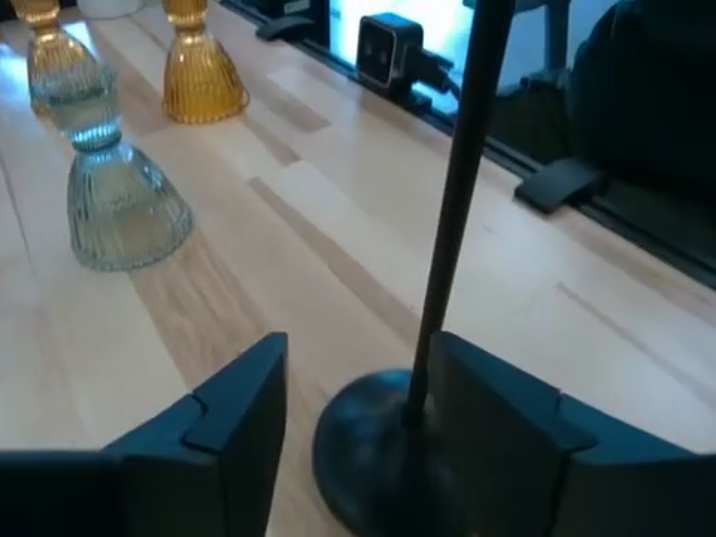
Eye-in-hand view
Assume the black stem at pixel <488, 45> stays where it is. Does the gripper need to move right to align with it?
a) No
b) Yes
b)
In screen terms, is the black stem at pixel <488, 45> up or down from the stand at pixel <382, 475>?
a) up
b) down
a)
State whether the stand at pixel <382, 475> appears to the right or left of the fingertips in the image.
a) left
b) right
b)
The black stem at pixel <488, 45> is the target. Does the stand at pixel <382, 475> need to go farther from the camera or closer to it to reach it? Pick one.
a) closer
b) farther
a)
